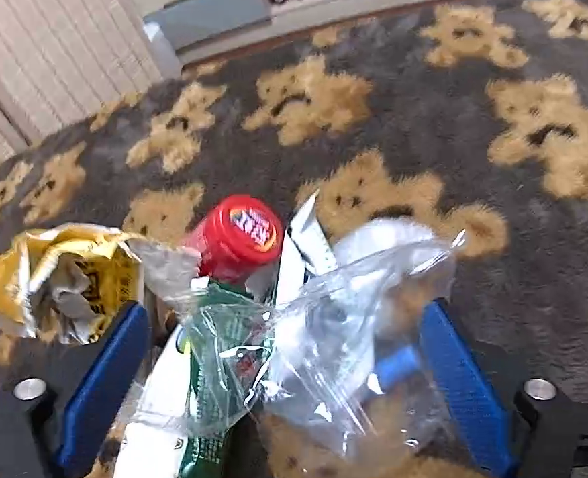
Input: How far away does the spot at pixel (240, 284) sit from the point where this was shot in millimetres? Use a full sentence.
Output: The depth of the spot at pixel (240, 284) is 190 mm.
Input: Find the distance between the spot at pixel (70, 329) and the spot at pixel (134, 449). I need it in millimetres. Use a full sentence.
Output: The distance of the spot at pixel (70, 329) from the spot at pixel (134, 449) is about 62 mm.
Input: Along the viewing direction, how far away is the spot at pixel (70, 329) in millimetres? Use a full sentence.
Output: The range from the camera to the spot at pixel (70, 329) is 169 mm.
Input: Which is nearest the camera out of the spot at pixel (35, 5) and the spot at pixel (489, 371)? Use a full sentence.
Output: Between the spot at pixel (35, 5) and the spot at pixel (489, 371), the one that comes first in depth is the spot at pixel (489, 371).
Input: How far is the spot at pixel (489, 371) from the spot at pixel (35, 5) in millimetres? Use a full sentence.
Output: The Euclidean distance from the spot at pixel (489, 371) to the spot at pixel (35, 5) measures 977 mm.
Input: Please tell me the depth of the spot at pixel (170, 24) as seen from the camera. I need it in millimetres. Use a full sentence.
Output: The spot at pixel (170, 24) sits 1347 mm from the camera.
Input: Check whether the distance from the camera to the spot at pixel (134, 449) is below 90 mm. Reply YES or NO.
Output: NO
